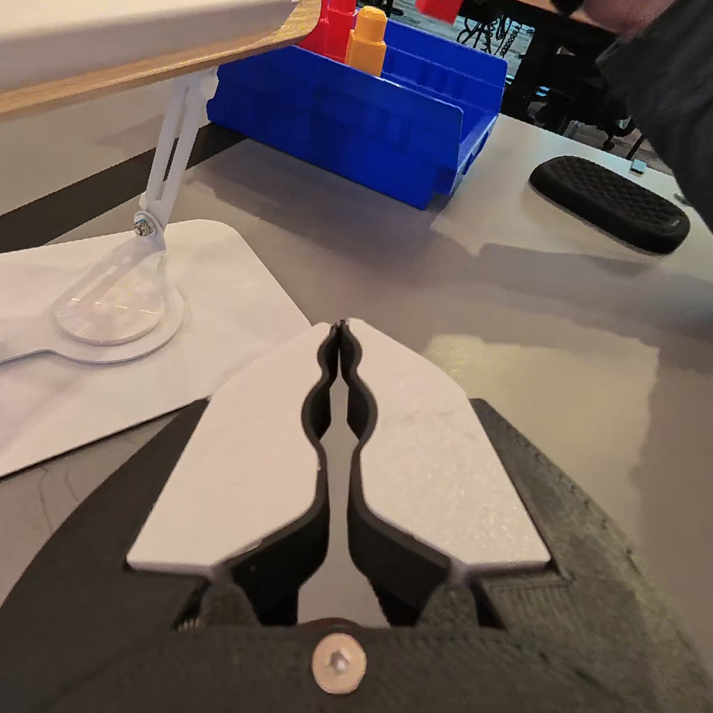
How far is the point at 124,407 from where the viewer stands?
9.24 inches

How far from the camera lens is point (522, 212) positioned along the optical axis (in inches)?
19.46

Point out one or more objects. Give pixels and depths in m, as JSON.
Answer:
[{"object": "red block", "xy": [337, 13], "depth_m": 0.441}, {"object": "blue bin", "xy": [356, 125], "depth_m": 0.413}, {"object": "grey table", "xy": [524, 404], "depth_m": 0.303}, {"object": "orange block", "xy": [368, 41], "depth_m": 0.389}, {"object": "white stand", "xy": [49, 376], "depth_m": 0.236}]

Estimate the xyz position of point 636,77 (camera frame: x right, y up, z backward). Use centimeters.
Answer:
(24.3, 24.2, -38.8)

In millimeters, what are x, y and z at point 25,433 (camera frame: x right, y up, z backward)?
(-168, -39, -214)

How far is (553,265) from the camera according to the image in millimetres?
433

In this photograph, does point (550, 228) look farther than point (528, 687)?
Yes

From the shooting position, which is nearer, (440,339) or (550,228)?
(440,339)

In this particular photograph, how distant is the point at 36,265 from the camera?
28.7cm

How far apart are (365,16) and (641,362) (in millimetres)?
374

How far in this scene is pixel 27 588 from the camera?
5.8 centimetres

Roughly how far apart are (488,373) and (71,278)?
0.965 ft

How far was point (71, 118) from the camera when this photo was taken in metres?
0.43

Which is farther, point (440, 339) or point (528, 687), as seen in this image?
point (440, 339)

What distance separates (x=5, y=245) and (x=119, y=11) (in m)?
0.24

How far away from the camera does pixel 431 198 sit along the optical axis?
438 mm

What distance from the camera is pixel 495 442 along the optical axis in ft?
0.28

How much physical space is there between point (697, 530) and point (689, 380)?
0.14 m
